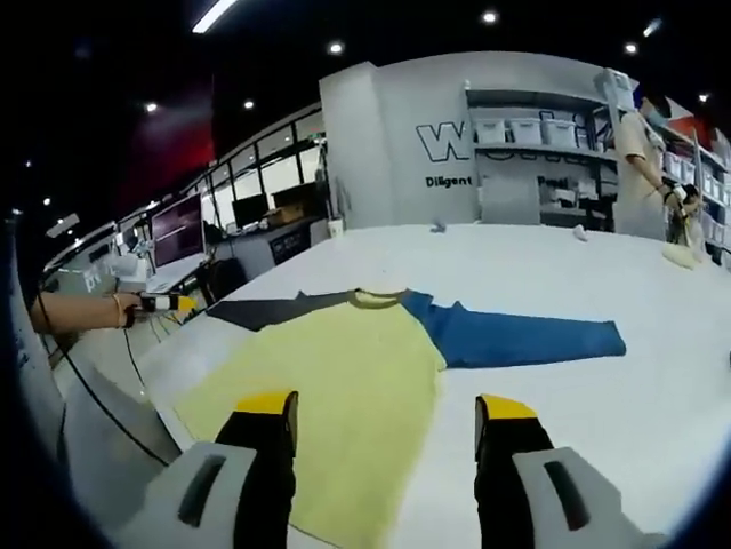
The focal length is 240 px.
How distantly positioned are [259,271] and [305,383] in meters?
2.39

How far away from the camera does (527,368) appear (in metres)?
0.26

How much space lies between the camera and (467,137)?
2.19m

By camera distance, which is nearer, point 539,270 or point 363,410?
point 363,410

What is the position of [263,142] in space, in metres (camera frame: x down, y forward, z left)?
(-2.703, 3.567, 2.197)

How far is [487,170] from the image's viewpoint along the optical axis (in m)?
2.25

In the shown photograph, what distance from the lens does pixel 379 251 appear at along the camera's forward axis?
0.84m

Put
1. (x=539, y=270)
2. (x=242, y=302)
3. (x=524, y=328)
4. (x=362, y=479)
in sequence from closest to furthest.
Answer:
(x=362, y=479) → (x=524, y=328) → (x=539, y=270) → (x=242, y=302)

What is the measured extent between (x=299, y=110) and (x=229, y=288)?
305.9cm

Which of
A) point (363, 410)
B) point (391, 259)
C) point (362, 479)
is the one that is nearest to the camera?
point (362, 479)

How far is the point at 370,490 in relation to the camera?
0.16 m

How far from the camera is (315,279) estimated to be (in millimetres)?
676

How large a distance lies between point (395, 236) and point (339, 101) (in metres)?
2.40

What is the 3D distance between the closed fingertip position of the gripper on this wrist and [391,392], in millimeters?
165

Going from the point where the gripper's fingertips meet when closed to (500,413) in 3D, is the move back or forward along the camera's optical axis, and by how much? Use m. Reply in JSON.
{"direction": "back", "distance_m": 0.048}

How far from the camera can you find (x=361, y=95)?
212.8cm

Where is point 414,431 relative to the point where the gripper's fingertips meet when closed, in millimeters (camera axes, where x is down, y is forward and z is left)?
(97, 90, -24)

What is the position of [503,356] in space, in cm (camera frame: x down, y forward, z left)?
(9.6, 29.0, -16.9)

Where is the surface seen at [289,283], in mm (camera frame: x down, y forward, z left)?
(-9, 682, 268)

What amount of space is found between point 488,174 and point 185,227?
105.59 inches

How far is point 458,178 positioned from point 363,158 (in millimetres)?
1100

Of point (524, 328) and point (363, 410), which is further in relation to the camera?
point (524, 328)

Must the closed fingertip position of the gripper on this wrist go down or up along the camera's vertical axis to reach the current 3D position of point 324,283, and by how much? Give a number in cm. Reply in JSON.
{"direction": "up", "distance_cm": 6.3}

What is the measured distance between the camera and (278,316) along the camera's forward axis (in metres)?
0.50

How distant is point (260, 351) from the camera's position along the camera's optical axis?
38.4cm

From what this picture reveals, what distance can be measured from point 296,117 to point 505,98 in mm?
3258
